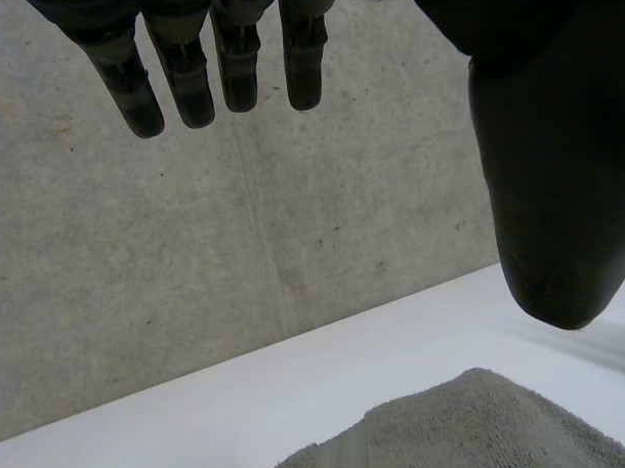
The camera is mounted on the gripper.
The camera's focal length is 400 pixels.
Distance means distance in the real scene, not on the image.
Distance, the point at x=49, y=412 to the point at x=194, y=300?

around 25.2 cm

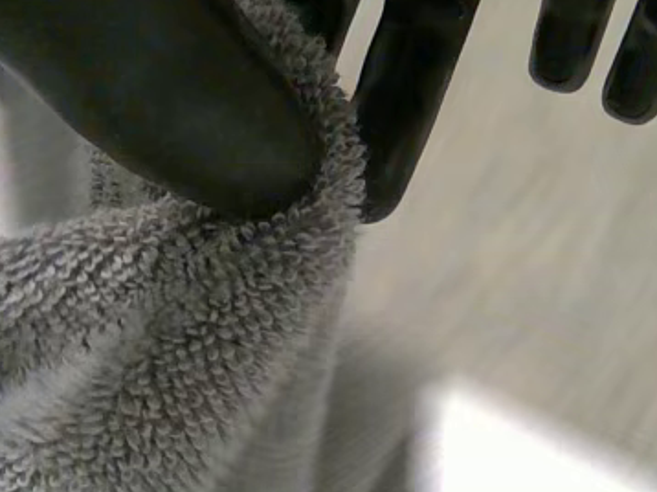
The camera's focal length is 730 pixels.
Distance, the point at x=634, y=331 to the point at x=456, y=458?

around 18.2 cm

